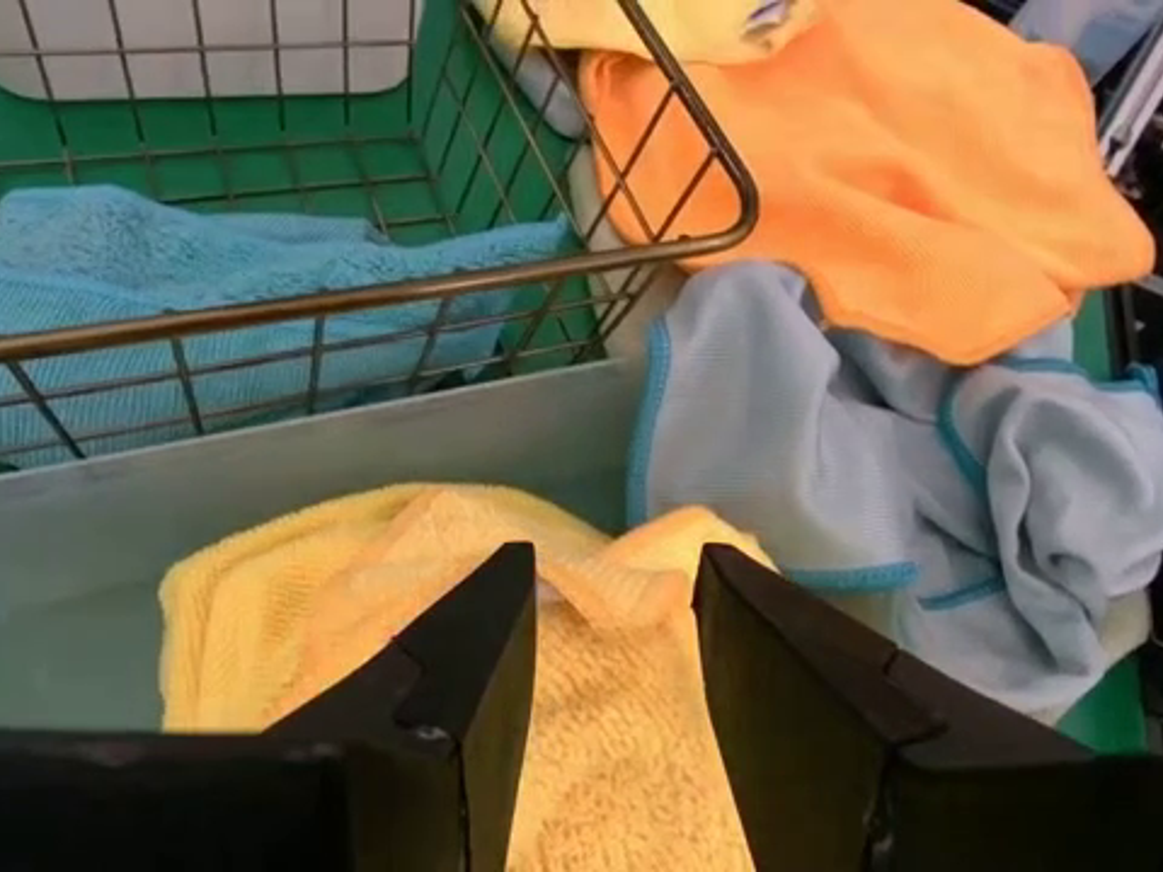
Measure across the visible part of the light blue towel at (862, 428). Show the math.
True size ≈ 18.2 cm
Opposite edges: (655, 325), (1152, 572)
Size in the image = √((1152 - 655)² + (572 - 325)²) = 555 px
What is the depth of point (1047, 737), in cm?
5.9
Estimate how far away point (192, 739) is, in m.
0.036
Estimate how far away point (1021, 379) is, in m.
0.285
